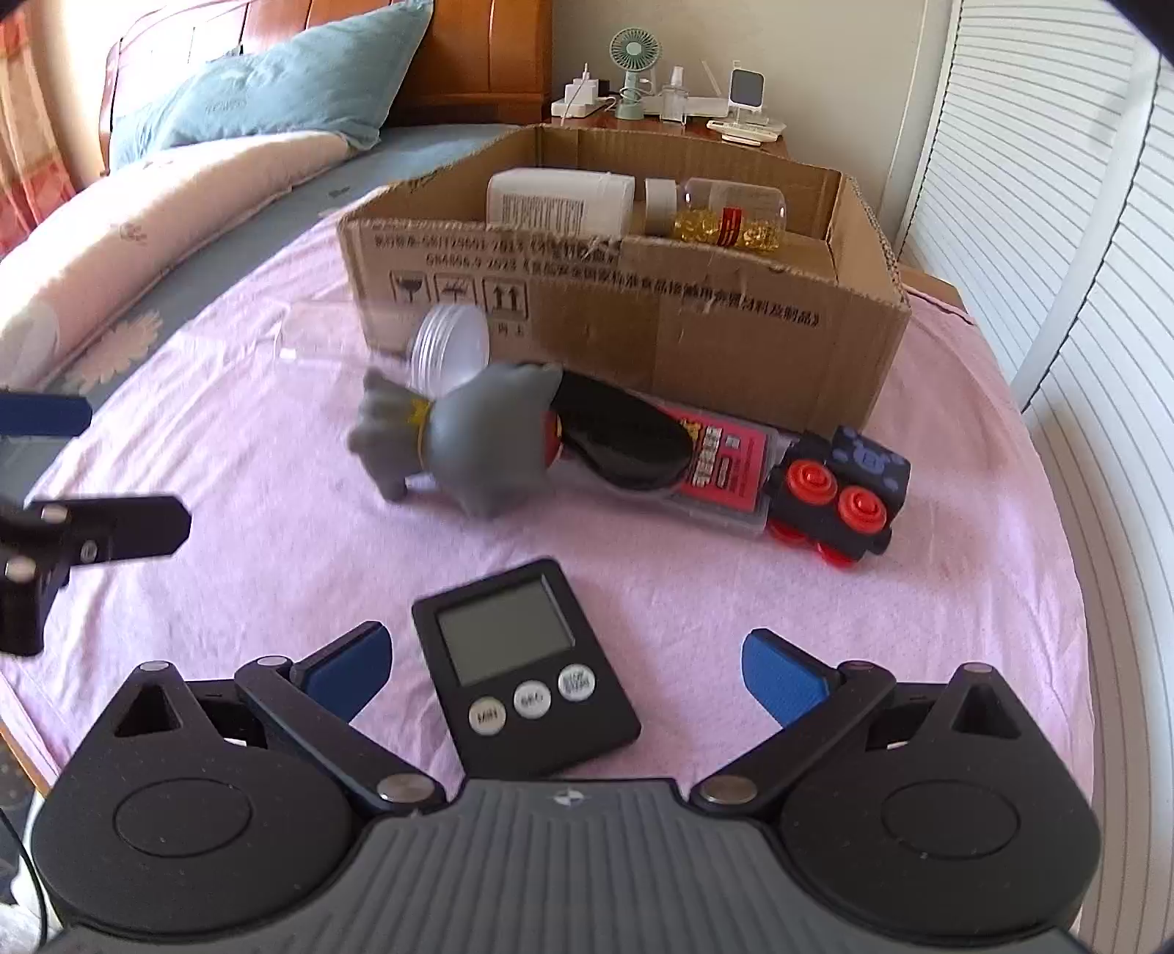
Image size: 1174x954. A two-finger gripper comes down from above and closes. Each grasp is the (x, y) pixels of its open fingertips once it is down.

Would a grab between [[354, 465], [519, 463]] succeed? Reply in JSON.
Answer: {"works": false, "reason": "finger_hits_object"}

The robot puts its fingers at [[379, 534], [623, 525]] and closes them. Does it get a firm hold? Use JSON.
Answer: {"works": false, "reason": "slips"}

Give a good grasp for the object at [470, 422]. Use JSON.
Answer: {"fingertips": [[352, 477], [581, 445]]}

